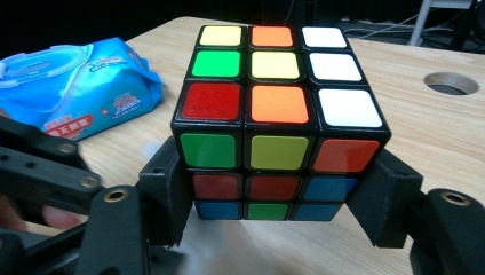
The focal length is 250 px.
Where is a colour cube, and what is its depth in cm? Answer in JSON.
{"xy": [281, 132], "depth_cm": 6.1}
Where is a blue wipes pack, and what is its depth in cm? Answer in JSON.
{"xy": [76, 88], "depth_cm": 25.8}
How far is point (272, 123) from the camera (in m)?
0.061
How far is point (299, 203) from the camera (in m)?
0.087
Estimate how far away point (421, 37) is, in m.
1.598
